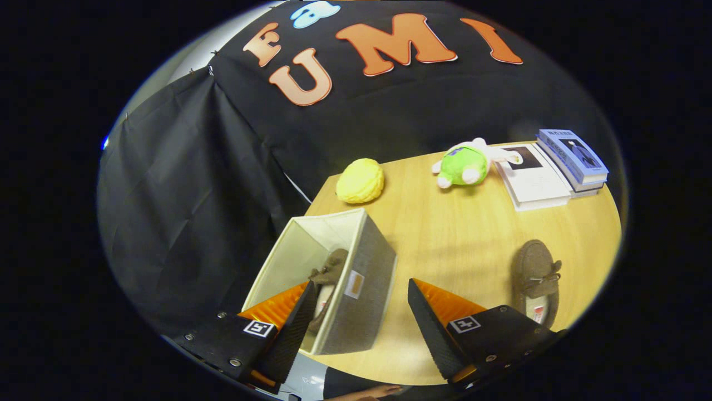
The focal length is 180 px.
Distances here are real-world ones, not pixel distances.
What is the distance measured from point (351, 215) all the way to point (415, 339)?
27.7 cm

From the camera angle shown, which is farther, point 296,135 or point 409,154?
point 296,135

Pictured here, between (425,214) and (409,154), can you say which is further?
(409,154)

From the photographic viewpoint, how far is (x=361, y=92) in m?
0.561

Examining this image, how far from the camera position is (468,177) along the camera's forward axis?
33.9 centimetres

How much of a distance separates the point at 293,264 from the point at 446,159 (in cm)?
45.0

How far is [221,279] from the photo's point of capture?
65.9cm

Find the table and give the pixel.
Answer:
(456, 234)

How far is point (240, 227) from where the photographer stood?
2.555ft

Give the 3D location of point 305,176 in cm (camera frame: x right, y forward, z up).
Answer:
(-31.9, 99.6, 20.6)

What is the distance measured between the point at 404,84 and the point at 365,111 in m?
0.202

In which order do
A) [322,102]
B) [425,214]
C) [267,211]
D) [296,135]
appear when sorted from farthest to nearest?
[267,211]
[296,135]
[322,102]
[425,214]

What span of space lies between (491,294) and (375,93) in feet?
2.478

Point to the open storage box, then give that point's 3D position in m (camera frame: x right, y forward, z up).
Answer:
[364,278], at (0.005, 0.241, -0.116)

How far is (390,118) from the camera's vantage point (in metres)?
0.618

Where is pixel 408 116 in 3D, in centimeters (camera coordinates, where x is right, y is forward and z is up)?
(17.6, 58.6, 38.8)

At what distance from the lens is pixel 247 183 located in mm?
824

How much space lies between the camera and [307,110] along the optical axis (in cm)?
68.1

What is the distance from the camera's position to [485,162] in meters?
0.334
